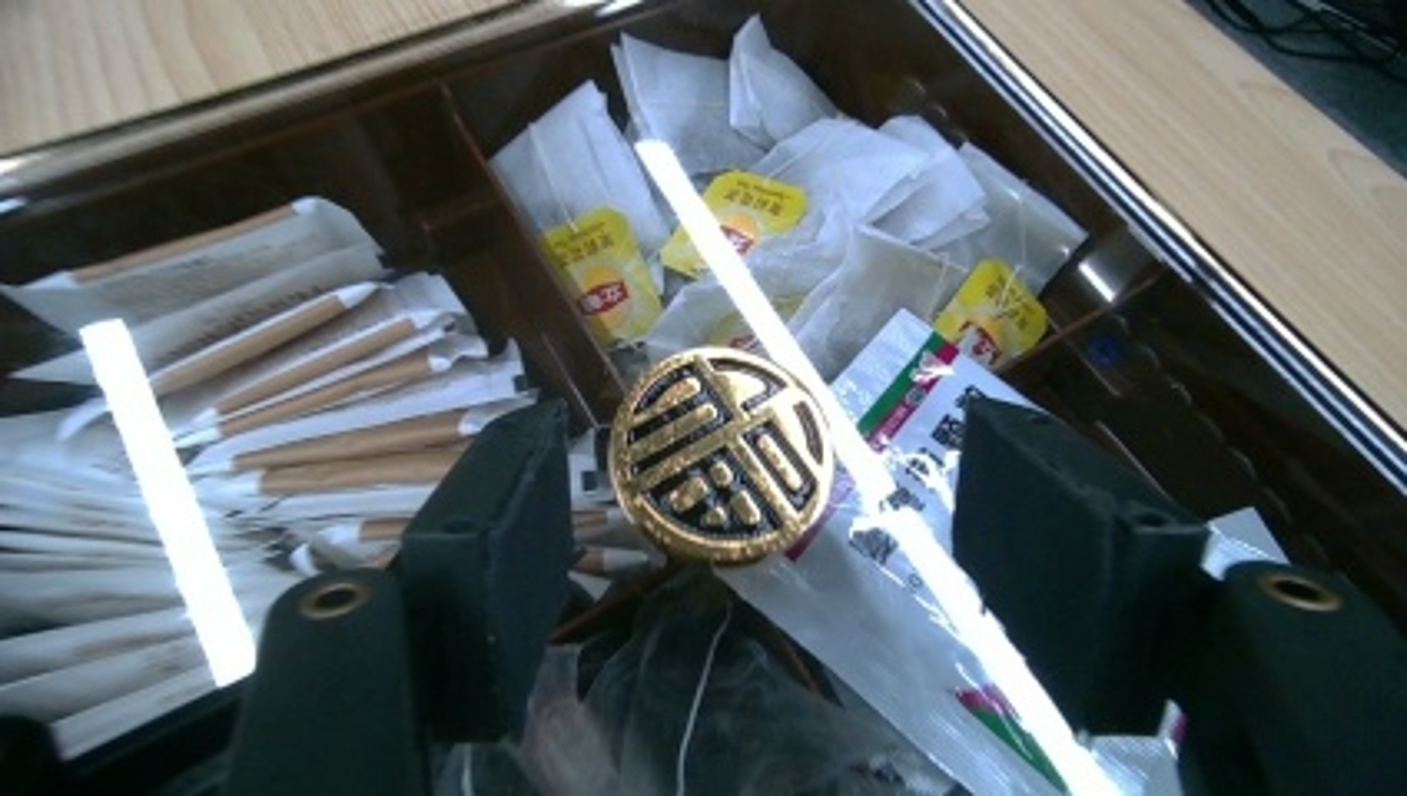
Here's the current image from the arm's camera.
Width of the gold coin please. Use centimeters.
3.8

